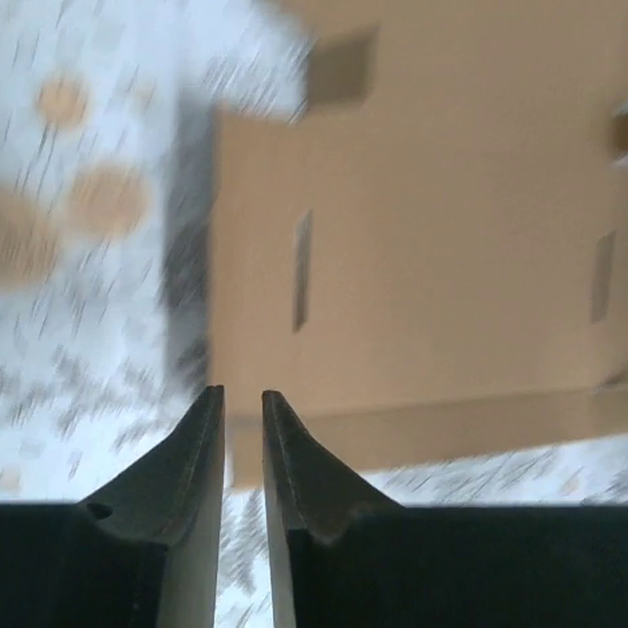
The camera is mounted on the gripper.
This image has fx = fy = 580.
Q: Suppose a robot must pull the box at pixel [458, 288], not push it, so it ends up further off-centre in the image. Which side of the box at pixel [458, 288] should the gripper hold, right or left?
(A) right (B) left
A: (A)
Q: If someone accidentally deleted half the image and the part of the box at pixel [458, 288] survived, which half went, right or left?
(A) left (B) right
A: (A)
